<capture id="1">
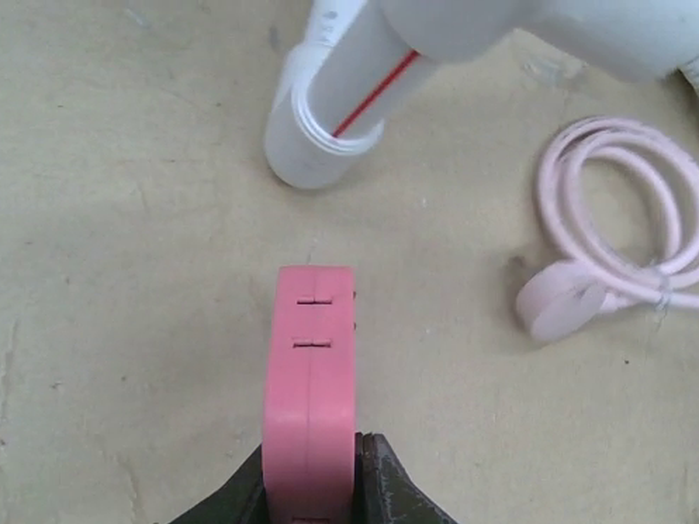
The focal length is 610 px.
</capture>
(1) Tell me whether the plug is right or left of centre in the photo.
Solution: right
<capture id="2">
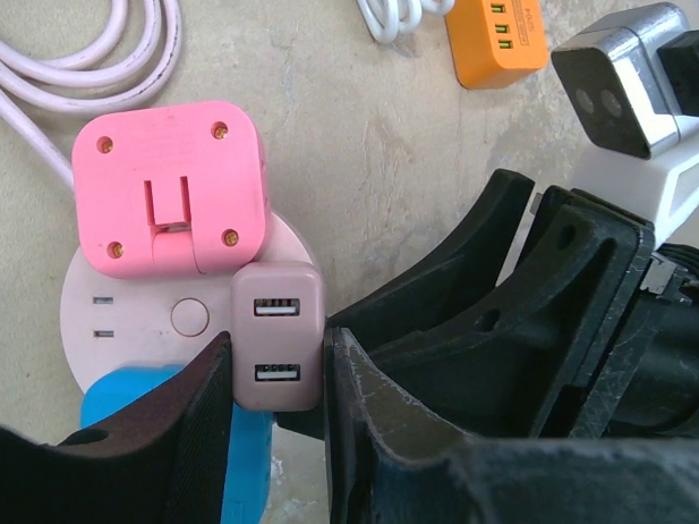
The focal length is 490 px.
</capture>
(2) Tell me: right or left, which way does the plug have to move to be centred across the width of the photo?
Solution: right
